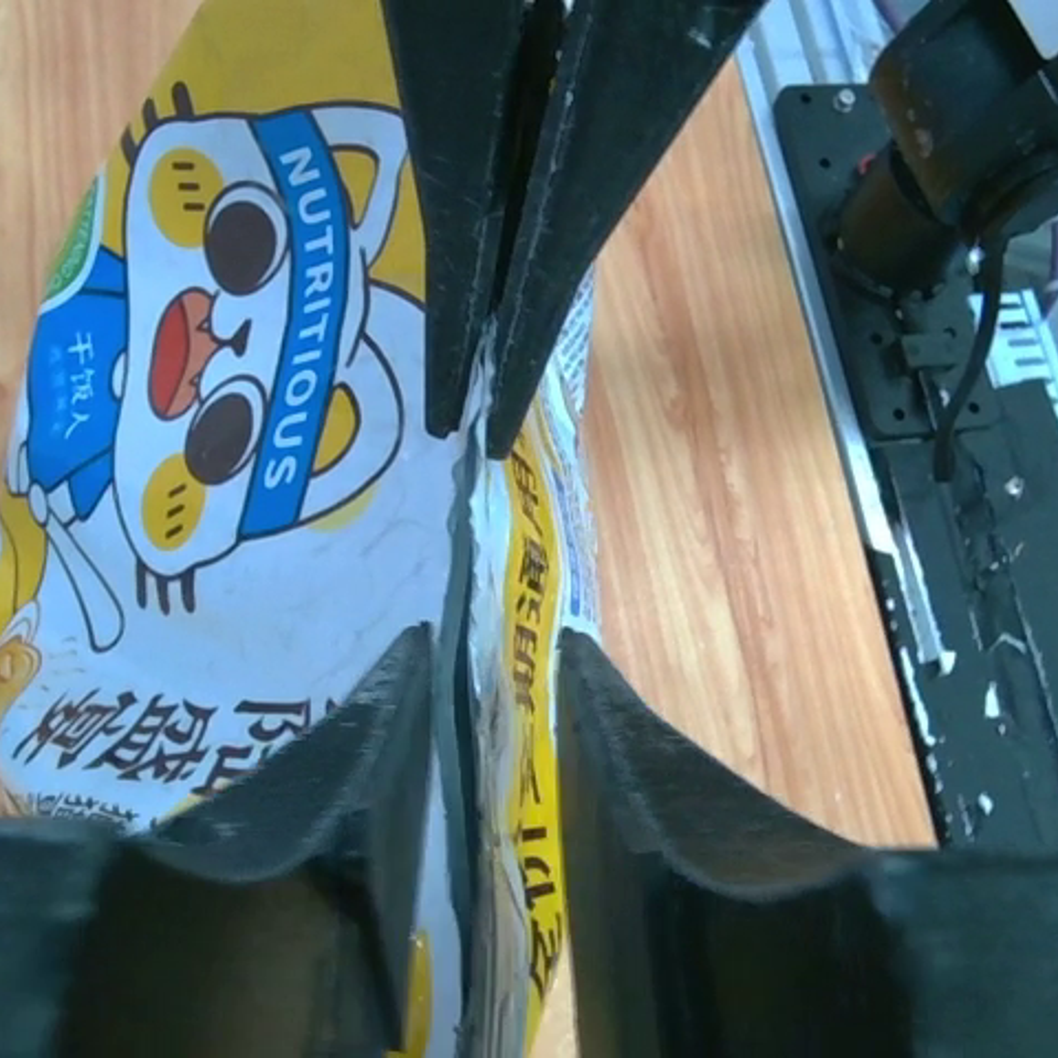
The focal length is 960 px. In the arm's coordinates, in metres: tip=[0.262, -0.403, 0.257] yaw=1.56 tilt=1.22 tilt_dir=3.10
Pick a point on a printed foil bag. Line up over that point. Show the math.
Printed foil bag: at (223, 549)
Spot straight below the gripper: (489, 663)
Gap right in the image ≈ -0.054 m
Gap up in the image ≈ 0.032 m
Image right, in the arm's axes = (cos(yaw), sin(yaw)) = (cos(1.56), sin(1.56)) = (0.011, 1.000)
Image up, in the arm's axes = (-sin(yaw), cos(yaw)) = (-1.000, 0.011)
Move = gap right · image right + gap up · image up = -0.054 · (0.011, 1.000) + 0.032 · (-1.000, 0.011) = (-0.033, -0.054) m
Target = tip + move = (0.262, -0.403) + (-0.033, -0.054) = (0.229, -0.457) m
Length of the move = √((-0.033)² + (-0.054)²) = 0.063 m
Lined up before the move (within 0.02 m)? 0.063 ≥ 0.02, so no
